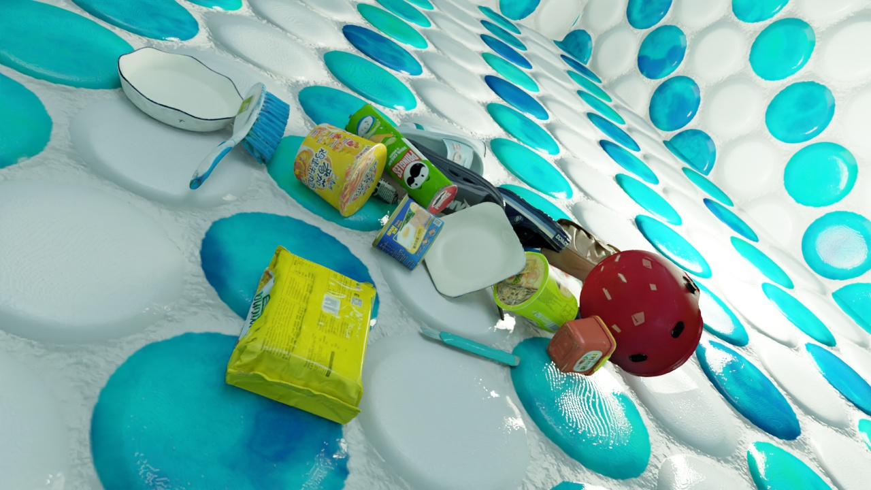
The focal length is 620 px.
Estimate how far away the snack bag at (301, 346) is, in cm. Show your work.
Edges: (335, 271), (287, 405)
Actual size parallel to the image plane ≈ 17.7 cm
Apparent size = √((335 - 287)² + (405 - 271)²) = 142 px
Distance = focal length × actual size / apparent size = 620 × 17.7 / 142 = 77.3 cm
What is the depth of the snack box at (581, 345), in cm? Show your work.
Edges: (547, 345), (616, 345)
Actual size parallel to the image plane ≈ 11.5 cm
Apparent size = 616 - 547 = 69 px
Distance = focal length × actual size / apparent size = 620 × 11.5 / 69 = 103.3 cm
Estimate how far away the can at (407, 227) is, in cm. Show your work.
Edges: (425, 209), (392, 257)
Actual size parallel to the image plane ≈ 9.8 cm
Apparent size = √((425 - 392)² + (257 - 209)²) = 58 px
Distance = focal length × actual size / apparent size = 620 × 9.8 / 58 = 104.8 cm
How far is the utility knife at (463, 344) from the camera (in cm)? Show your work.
Edges: (420, 329), (519, 362)
Actual size parallel to the image plane ≈ 15.9 cm
Apparent size = √((519 - 420)² + (362 - 329)²) = 104 px
Distance = focal length × actual size / apparent size = 620 × 15.9 / 104 = 94.8 cm
